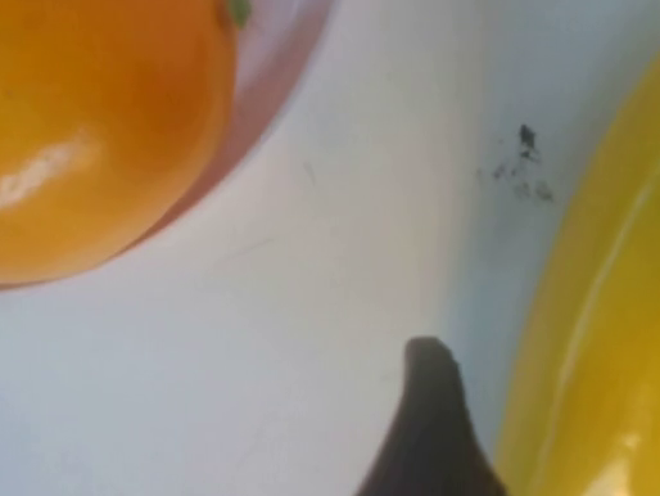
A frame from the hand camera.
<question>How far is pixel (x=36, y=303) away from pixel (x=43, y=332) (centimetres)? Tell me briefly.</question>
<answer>Close to 0.7 cm.</answer>
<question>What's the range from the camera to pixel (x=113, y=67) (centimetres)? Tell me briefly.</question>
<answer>Approximately 12.7 cm.</answer>
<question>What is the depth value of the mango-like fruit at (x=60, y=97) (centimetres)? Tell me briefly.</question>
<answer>About 12.4 cm from the camera.</answer>
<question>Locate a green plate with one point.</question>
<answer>This photo doesn't show any green plate.</answer>
